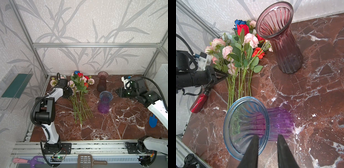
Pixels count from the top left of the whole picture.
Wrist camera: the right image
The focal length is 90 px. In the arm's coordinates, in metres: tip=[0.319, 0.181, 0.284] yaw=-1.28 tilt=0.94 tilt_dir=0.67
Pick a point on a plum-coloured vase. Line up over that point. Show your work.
Plum-coloured vase: pixel (285, 48)
Where the gripper would land: (301, 128)
Gap right in the picture ~ 0.002 m
Gap up in the picture ~ 0.205 m
Picture right, in the arm's axes = (cos(yaw), sin(yaw)) = (cos(-1.28), sin(-1.28)) = (0.287, -0.958)
Picture up, in the arm's axes = (-sin(yaw), cos(yaw)) = (0.958, 0.287)
Move = gap right * picture right + gap up * picture up = 0.002 * (0.287, -0.958) + 0.205 * (0.958, 0.287) = (0.197, 0.057) m
New position = tip + move = (0.319, 0.181) + (0.197, 0.057) = (0.516, 0.238) m
Distance to move = sqrt(0.197**2 + 0.057**2) = 0.205 m
Lined up already (within 0.02 m)? 0.205 >= 0.02, so no
